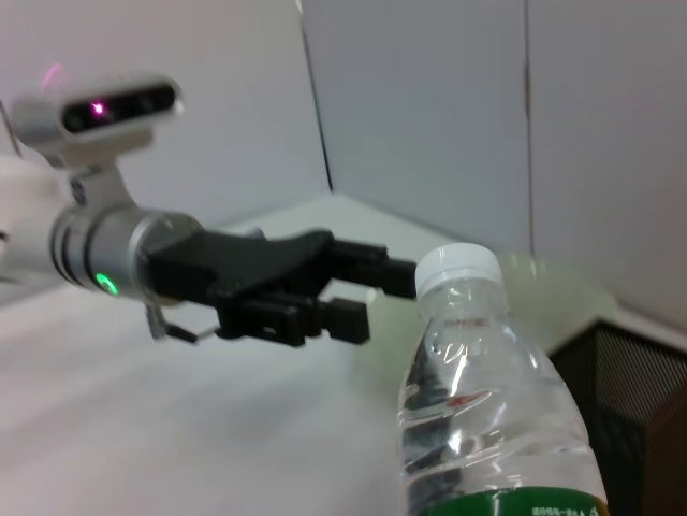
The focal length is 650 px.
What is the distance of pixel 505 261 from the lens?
24.20 inches

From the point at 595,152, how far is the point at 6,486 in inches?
22.26

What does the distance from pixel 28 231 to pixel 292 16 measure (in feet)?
2.040

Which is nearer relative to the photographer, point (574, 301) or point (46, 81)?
point (574, 301)

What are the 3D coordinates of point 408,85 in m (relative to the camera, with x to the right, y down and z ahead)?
(0.068, -0.206, 0.771)

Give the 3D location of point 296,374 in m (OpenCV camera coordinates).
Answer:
(-0.049, 0.105, 0.593)

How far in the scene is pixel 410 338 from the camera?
1.932ft

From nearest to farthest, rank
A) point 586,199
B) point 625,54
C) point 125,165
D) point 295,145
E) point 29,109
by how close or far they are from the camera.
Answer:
point 29,109 → point 625,54 → point 586,199 → point 125,165 → point 295,145

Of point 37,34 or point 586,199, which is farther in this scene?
point 37,34

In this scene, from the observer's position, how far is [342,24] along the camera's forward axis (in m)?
0.831

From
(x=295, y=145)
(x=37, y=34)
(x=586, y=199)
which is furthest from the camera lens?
(x=295, y=145)

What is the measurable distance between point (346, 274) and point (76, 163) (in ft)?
0.505

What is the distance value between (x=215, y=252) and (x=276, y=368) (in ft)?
0.915

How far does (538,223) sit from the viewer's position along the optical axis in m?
0.681

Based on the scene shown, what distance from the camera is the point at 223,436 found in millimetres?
528

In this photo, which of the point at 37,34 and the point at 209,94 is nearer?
the point at 37,34

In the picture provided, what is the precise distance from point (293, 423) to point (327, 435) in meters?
0.035

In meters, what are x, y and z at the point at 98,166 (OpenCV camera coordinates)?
(-0.138, -0.051, 0.358)

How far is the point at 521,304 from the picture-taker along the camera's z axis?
599 mm

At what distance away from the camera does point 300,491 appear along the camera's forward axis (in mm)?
465

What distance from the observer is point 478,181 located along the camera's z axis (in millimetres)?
734

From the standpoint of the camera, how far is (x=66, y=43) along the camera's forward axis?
30.68 inches

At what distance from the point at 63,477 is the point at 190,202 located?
0.480 meters
